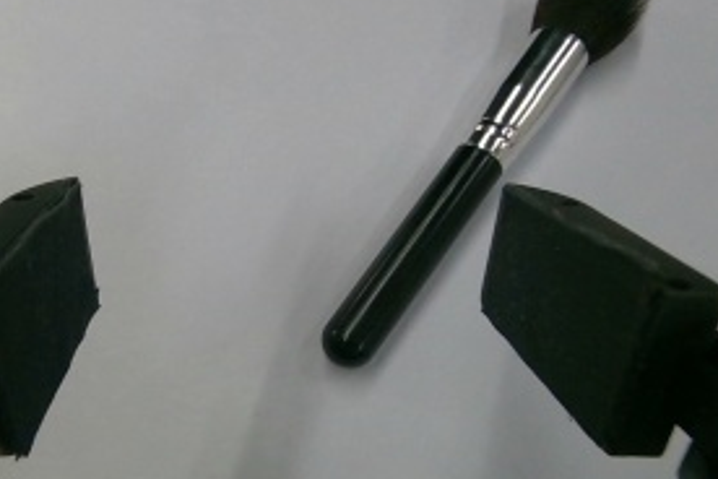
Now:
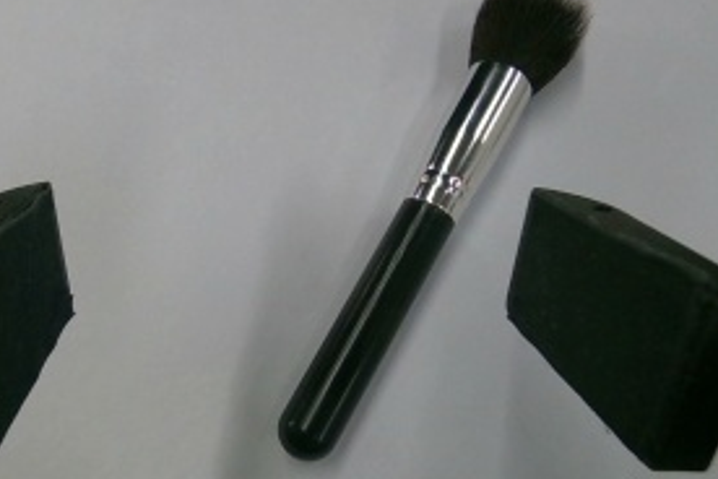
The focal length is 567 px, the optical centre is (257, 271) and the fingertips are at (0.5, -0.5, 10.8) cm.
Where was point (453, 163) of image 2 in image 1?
[508, 114]
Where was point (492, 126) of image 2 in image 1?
[548, 86]
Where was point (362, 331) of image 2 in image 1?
[406, 259]
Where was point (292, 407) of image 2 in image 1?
[336, 318]
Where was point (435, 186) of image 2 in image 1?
[488, 134]
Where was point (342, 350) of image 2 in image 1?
[386, 273]
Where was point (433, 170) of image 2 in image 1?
[487, 120]
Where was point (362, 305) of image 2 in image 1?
[405, 241]
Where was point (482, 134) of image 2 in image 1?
[537, 91]
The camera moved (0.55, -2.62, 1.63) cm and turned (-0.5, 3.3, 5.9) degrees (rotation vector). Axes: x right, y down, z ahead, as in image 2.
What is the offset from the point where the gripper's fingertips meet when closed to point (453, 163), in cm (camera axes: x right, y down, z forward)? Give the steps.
In image 1: (508, 114)
Lens distortion: small
With the camera's turn undone = (508, 114) rotated by (0.5, -3.3, -5.9) degrees = (453, 89)
Shift in y = 89 - 163 = -74 px
Pixels from centre = 89 - 271 = -182 px
Depth = (focal length · move down - pixels from centre · move ahead) / shift = (567 · (-2.62) - (-182) · 1.63) / (-74) = (-1485.54 - (-296.66)) / (-74) = -1188.88 / (-74) = 16.1 cm
Right of the camera = (x - centre x) · depth / focal length = (453 - 257) · 16.1 / 567 = 5.6 cm
Down from the camera = (y - centre y) · depth / focal length = (163 - 271) · 16.1 / 567 = -3.1 cm
Offset = (right, down, depth) - fingertips = (5.6, -3.1, 16.1) - (0.5, -0.5, 10.8) = (5.1, -2.6, 5.3) cm
Would the fingertips close on that exact spot? no
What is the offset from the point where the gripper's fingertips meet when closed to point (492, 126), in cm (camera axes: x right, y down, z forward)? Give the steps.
In image 1: (548, 86)
Lens distortion: small
With the camera's turn undone = (548, 86) rotated by (0.5, -3.3, -5.9) degrees = (489, 59)
Shift in y = 59 - 126 = -67 px
Pixels from centre = 59 - 271 = -212 px
Depth = (focal length · move down - pixels from centre · move ahead) / shift = (567 · (-2.62) - (-212) · 1.63) / (-67) = (-1485.54 - (-345.56)) / (-67) = -1139.98 / (-67) = 17.0 cm
Right of the camera = (x - centre x) · depth / focal length = (492 - 257) · 17.0 / 567 = 7.0 cm
Down from the camera = (y - centre y) · depth / focal length = (126 - 271) · 17.0 / 567 = -4.3 cm
Offset = (right, down, depth) - fingertips = (7.0, -4.3, 17.0) - (0.5, -0.5, 10.8) = (6.5, -3.8, 6.2) cm
Would the fingertips close on that exact spot? no
